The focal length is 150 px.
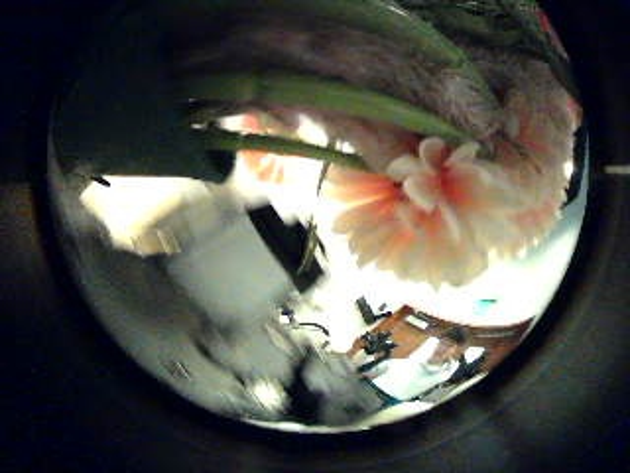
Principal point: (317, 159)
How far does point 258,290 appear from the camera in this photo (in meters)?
0.932

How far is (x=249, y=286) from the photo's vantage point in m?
0.920
